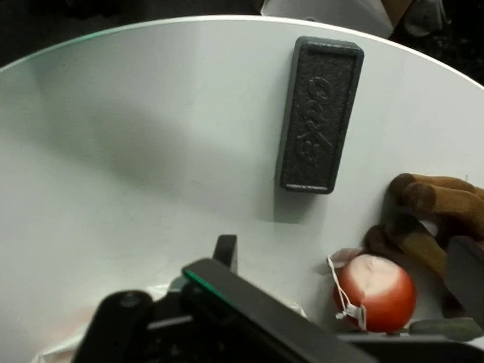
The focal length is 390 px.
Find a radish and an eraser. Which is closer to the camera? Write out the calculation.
Radish: pixel (382, 302), depth ≈ 37.4 cm
Eraser: pixel (321, 115), depth ≈ 32.9 cm
Comparison: 32.9 < 37.4
Closer to the camera: eraser
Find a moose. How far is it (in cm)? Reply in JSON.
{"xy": [468, 211], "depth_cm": 35.4}
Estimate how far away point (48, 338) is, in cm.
46.1
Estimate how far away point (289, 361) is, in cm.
7.9
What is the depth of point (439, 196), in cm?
34.5
